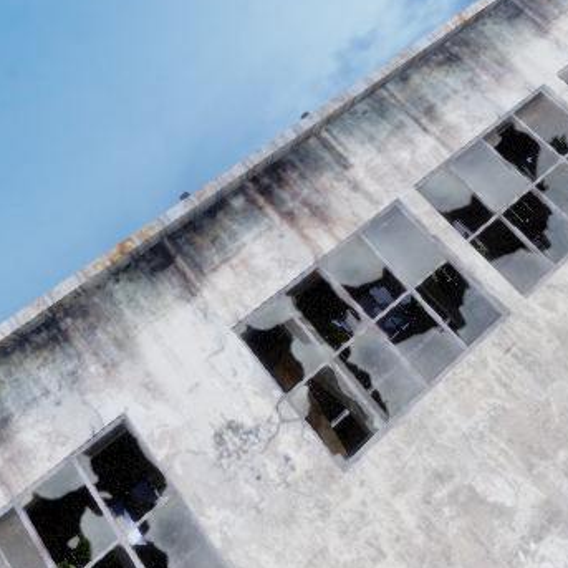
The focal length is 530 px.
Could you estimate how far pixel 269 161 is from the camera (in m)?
9.12

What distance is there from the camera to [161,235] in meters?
8.55

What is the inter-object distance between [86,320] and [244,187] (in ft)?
11.2

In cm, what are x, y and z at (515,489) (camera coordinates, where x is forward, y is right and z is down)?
(828, 327, 285)

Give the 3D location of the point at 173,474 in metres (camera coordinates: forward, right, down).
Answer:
(7.81, -1.61, 2.63)

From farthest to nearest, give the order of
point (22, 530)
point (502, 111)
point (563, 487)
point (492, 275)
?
point (22, 530), point (502, 111), point (492, 275), point (563, 487)

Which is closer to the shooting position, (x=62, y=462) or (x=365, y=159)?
(x=62, y=462)

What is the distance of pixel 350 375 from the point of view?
1140 centimetres

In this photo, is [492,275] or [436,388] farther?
[492,275]

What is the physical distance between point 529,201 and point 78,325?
40.0 m

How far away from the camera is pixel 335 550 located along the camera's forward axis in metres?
7.80

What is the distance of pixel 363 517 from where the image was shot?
7.95 meters

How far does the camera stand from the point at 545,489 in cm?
833

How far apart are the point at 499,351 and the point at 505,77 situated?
5.48 metres

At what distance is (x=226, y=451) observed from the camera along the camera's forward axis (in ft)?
26.2

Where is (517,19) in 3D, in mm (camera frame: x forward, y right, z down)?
(10852, 4873, -5606)

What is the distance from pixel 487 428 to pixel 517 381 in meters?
0.89

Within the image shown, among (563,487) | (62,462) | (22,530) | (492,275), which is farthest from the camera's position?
(22,530)

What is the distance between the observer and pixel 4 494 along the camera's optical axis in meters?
7.50

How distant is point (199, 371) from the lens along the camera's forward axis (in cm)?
823

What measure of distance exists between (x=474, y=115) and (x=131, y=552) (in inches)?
365

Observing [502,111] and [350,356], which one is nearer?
[502,111]

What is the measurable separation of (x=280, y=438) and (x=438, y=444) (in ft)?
7.59
